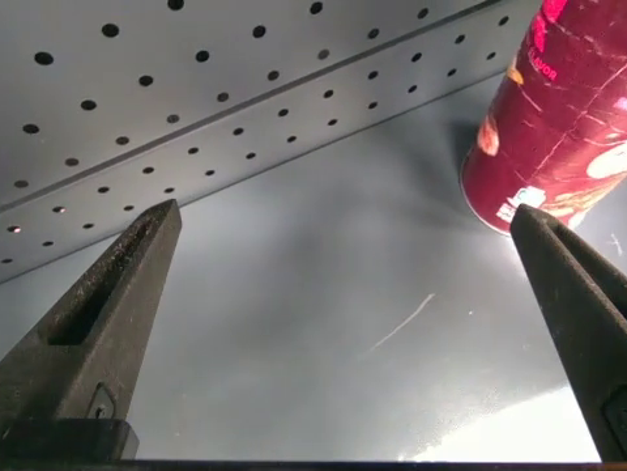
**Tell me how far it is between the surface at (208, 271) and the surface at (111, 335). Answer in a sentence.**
My estimate is 140 mm.

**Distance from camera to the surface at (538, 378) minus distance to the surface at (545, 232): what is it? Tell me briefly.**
Roughly 80 mm farther from the camera.

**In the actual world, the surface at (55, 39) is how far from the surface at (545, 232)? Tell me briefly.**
Roughly 152 mm in a straight line.

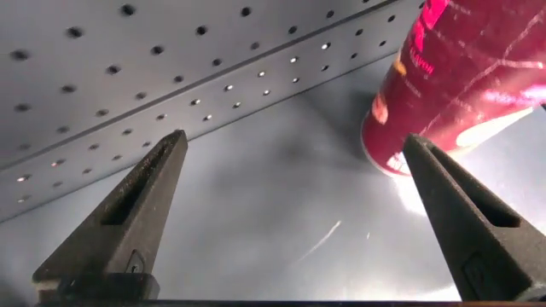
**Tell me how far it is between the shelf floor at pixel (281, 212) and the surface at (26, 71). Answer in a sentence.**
My estimate is 147 mm.

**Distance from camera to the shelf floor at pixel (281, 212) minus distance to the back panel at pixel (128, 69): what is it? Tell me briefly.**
Roughly 49 mm farther from the camera.

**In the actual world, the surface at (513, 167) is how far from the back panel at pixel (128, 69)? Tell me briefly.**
Roughly 235 mm in a straight line.

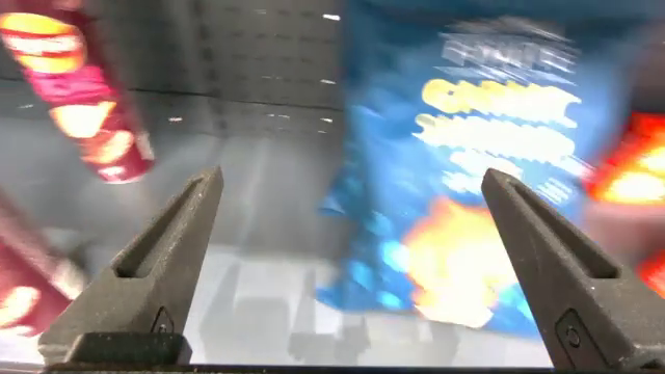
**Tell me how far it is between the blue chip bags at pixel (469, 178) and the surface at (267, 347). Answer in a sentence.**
My estimate is 209 mm.

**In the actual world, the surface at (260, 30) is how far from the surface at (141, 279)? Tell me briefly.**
Roughly 351 mm in a straight line.

